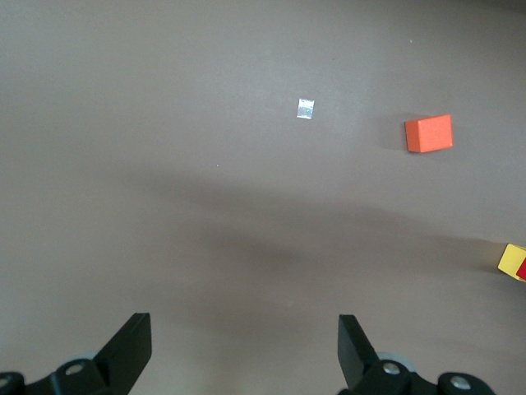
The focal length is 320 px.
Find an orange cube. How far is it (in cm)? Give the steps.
Position in the image: (430, 133)
Edge pixels: (427, 118), (432, 150)
Span in pixels = sqrt((432 - 427)**2 + (150 - 118)**2) = 32 px
Actual span ~ 5.0 cm
Distance = focal length * actual span / span in pixels = 320 * 5.0 / 32 = 50.0 cm
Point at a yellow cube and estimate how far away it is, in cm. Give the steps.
Position in the image: (514, 257)
Edge pixels: (512, 244), (512, 276)
Span in pixels = 276 - 244 = 32 px
Actual span ~ 5.4 cm
Distance = focal length * actual span / span in pixels = 320 * 5.4 / 32 = 54.0 cm
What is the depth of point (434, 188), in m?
0.544
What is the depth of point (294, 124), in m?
0.525
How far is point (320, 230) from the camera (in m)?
0.561
